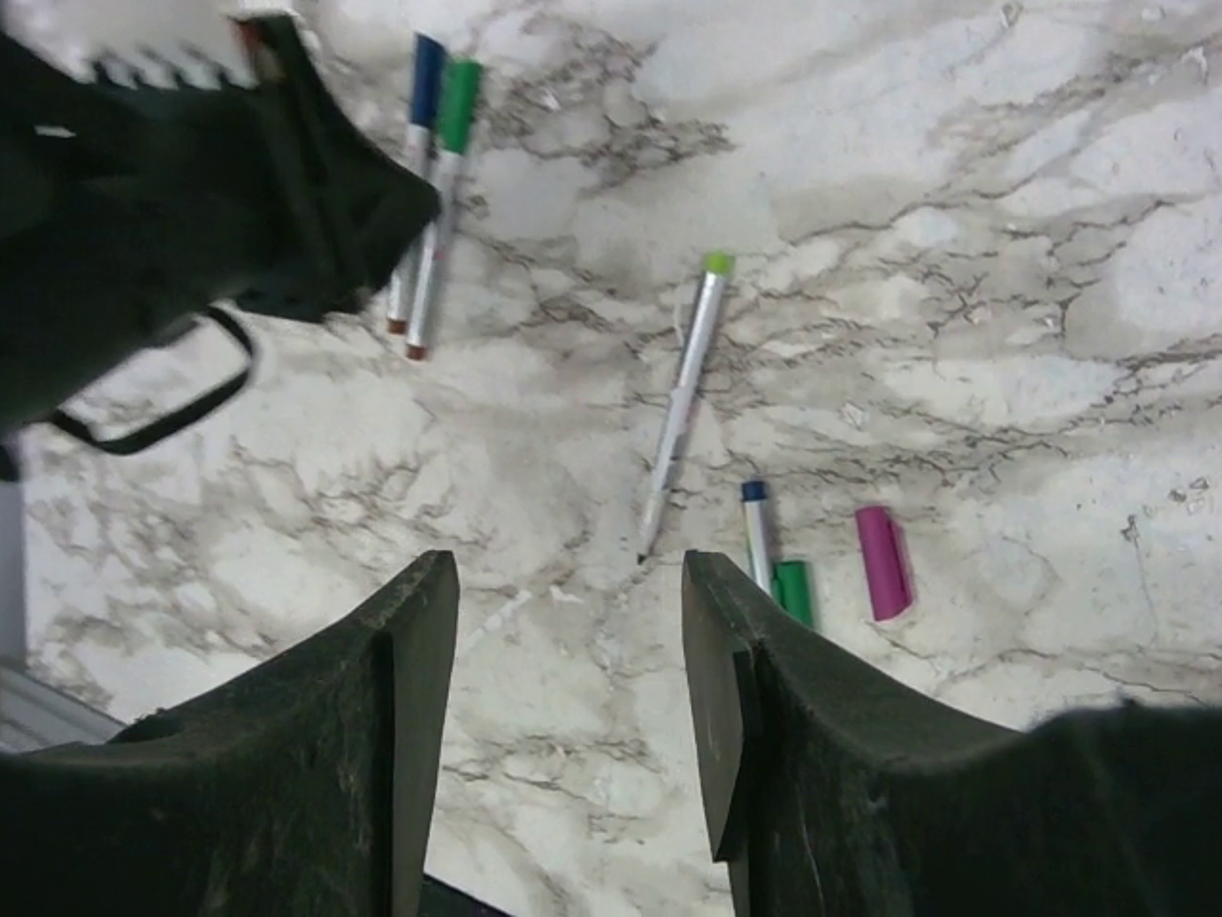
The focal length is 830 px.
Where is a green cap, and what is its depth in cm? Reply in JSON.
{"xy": [459, 71], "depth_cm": 37.9}
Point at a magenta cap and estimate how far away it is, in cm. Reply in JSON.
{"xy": [875, 526], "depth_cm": 30.7}
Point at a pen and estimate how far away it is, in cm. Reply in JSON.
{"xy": [718, 262], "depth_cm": 32.9}
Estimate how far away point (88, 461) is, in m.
0.574
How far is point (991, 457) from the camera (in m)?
0.292
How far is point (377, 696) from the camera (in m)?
0.093
